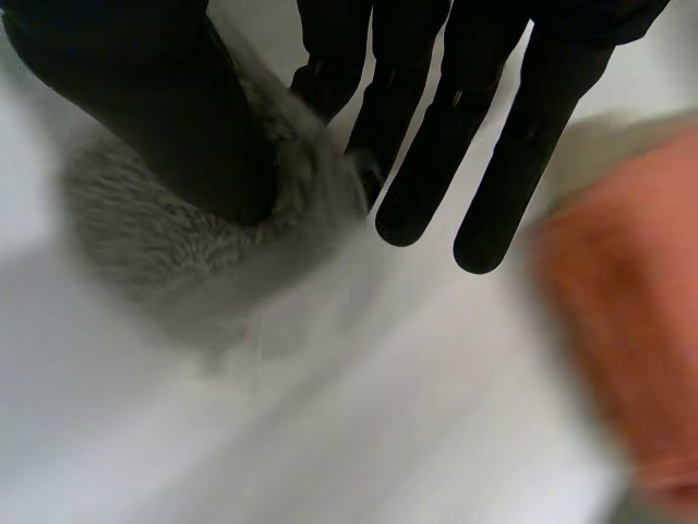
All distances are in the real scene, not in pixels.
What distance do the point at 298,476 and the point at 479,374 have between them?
13.0 centimetres

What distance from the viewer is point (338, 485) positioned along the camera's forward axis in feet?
0.75

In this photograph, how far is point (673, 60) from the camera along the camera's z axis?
1.501 ft

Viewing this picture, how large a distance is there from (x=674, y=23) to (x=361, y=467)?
0.56m

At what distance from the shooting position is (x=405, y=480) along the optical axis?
0.808 ft

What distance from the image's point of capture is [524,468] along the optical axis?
11.28 inches

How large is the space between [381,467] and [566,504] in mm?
158

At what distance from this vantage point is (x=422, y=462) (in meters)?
0.25

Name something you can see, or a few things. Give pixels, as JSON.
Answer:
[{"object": "towel", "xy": [165, 235]}]

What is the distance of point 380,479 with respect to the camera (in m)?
0.24

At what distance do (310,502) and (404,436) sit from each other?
0.209ft

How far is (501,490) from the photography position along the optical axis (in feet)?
0.91

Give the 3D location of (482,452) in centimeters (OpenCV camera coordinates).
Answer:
(8.8, 12.4, 27.3)

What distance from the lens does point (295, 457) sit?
0.22 metres

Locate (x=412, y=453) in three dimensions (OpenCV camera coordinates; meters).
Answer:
(0.039, 0.114, 0.250)
